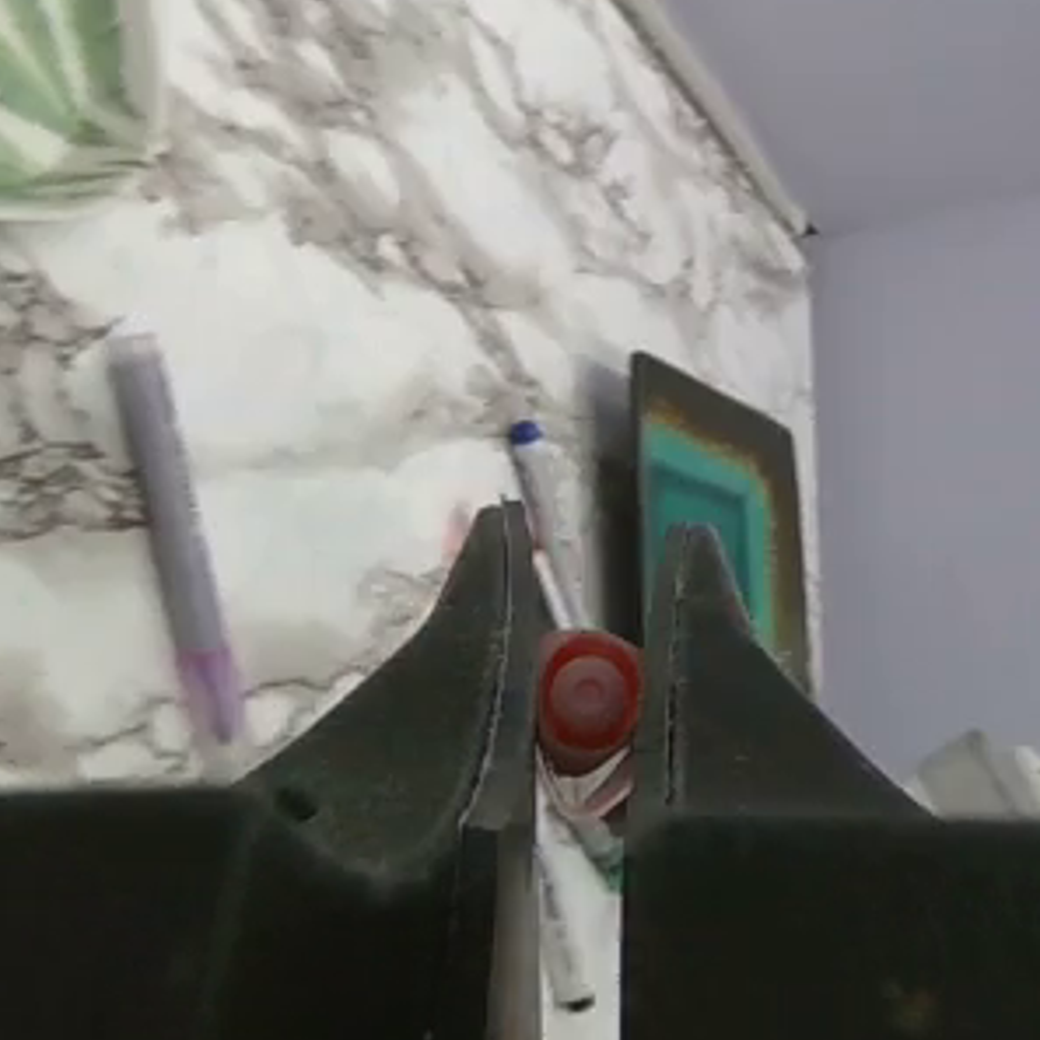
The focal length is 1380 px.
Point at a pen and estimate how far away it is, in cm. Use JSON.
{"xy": [131, 358], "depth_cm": 33.3}
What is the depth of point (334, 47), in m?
0.443
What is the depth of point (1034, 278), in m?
0.933
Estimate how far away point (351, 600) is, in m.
0.411
